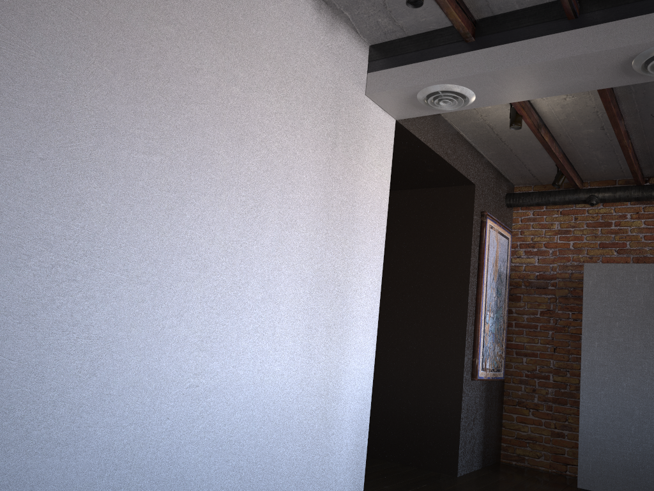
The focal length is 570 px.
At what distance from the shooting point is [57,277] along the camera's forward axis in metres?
1.78

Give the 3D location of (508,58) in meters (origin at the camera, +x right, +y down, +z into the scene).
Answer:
(0.92, -0.97, 2.89)

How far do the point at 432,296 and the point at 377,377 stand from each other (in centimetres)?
89

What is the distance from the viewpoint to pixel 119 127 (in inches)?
77.7

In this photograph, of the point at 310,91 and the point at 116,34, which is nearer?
the point at 116,34

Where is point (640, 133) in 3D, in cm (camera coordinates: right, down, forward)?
(235, -87, 425)

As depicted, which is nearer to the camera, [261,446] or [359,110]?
[261,446]

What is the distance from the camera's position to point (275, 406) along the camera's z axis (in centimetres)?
266

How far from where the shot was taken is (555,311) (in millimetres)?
5400

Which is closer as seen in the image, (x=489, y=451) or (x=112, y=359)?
(x=112, y=359)

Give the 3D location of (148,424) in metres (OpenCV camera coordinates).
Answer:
(-0.65, 0.64, 2.07)

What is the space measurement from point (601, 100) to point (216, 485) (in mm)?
3361

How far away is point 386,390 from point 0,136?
399 centimetres

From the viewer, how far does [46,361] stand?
1753 millimetres

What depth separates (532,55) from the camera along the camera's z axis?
9.25 feet

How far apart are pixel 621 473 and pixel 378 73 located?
3437 millimetres

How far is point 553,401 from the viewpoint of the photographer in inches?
207

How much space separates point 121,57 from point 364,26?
5.42 feet

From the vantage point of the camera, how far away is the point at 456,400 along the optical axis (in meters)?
4.64

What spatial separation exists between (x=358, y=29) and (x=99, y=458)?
256 cm

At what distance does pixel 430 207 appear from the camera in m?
5.10

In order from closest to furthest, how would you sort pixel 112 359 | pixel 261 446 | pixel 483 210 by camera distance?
pixel 112 359, pixel 261 446, pixel 483 210

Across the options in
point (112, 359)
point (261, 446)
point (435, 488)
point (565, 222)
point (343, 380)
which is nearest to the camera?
point (112, 359)
